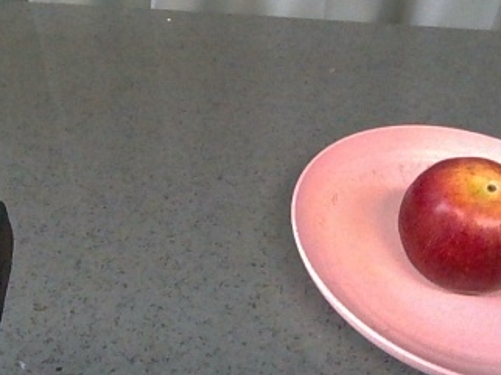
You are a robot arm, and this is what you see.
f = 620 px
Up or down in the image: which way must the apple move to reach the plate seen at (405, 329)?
down
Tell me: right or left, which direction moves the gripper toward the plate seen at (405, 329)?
right
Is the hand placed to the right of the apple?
no
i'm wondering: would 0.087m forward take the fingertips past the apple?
no
